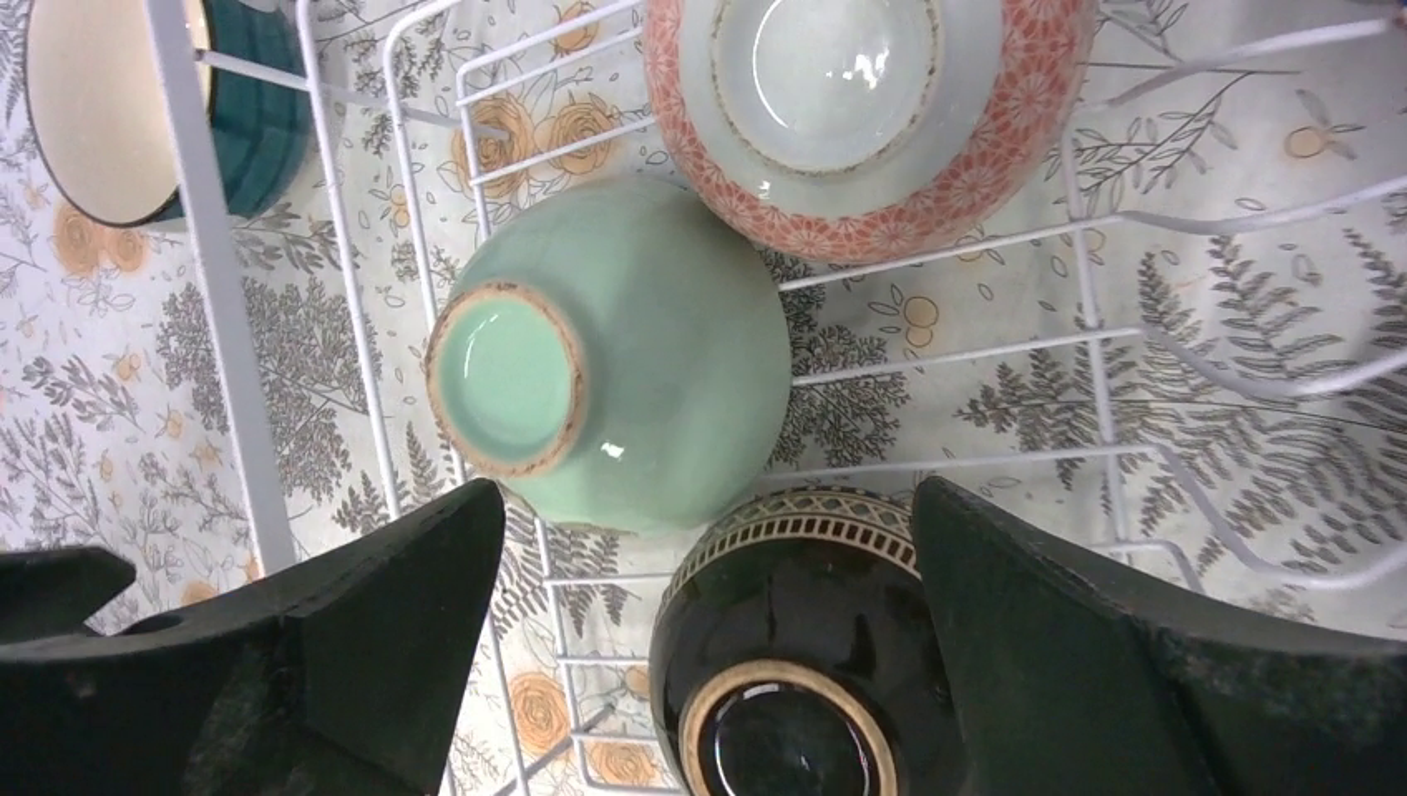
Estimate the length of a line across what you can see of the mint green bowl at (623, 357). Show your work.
Real span ~ 10.1 cm
Opposite edges: (484, 244), (754, 477)
Span in pixels = sqrt((754 - 484)**2 + (477 - 244)**2) = 357 px
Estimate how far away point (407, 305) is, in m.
0.309
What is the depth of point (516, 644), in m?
0.307
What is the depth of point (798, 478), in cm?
25.2
